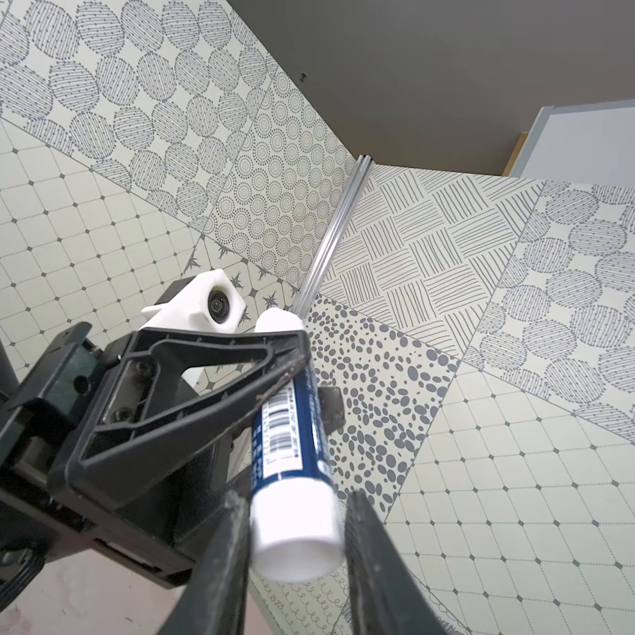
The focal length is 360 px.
> I'm about to grab the glue stick at (x=296, y=512). How wide is it? Tell me briefly.
The physical width of the glue stick at (x=296, y=512) comes out to 2.3 centimeters.
